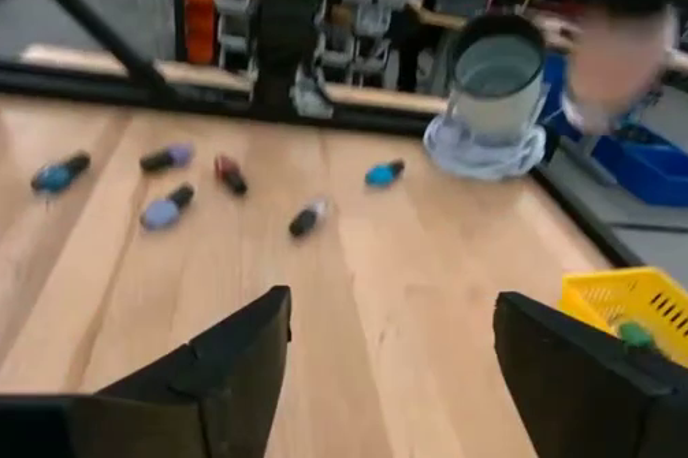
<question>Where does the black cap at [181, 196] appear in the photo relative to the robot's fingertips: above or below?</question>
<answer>The black cap at [181, 196] appears above the robot's fingertips in the photo.</answer>
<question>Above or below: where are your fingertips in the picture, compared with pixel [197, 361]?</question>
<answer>In the picture, the fingertips are above pixel [197, 361].</answer>
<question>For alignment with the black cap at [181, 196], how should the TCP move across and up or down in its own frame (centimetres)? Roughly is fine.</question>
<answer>Move 17cm to the left and 6cm down.</answer>
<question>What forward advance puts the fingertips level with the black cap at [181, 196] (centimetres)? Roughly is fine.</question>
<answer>31cm.</answer>
